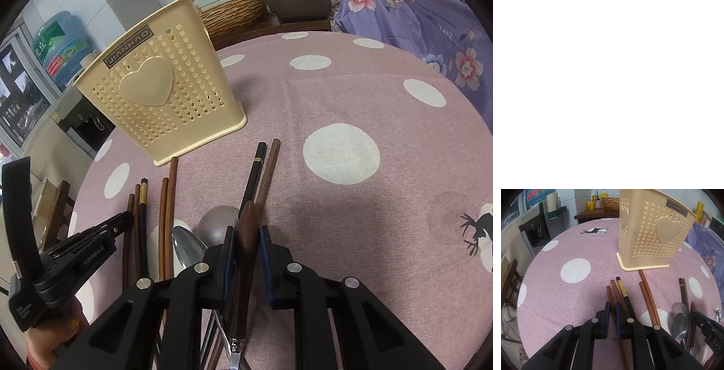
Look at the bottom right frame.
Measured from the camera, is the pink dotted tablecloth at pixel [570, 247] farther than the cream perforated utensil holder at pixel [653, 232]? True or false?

true

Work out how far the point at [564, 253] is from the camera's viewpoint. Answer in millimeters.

198

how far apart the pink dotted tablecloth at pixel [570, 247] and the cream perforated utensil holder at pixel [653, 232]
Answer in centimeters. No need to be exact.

22

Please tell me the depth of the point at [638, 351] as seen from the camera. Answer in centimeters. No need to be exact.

4

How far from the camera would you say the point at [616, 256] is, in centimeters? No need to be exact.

19

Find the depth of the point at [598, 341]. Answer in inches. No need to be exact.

4

